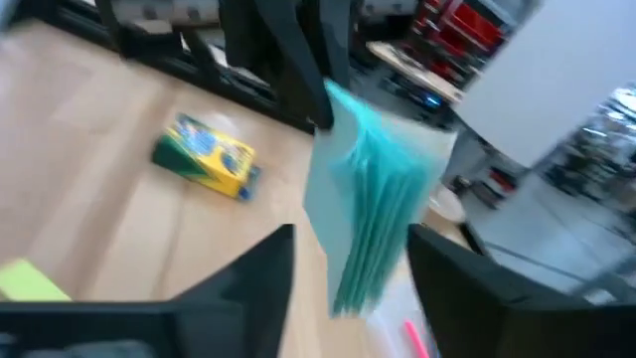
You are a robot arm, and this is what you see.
**Question:** For avoiding the yellow-green crayon box at pixel x=197, y=152, which lateral direction is correct for the gripper?
**Answer:** Right

**Question:** Gripper needs clearance from the half-hidden yellow block at pixel x=25, y=283. Right or left?
**Answer:** Right

**Question:** With respect to the camera, is the half-hidden yellow block at pixel x=25, y=283 moved farther or closer when it's brought to the yellow-green crayon box at pixel x=197, y=152?
**Answer:** Farther

**Question:** For moving the yellow-green crayon box at pixel x=197, y=152 to the half-hidden yellow block at pixel x=25, y=283, state the direction in the image: up or down.
**Answer:** Down

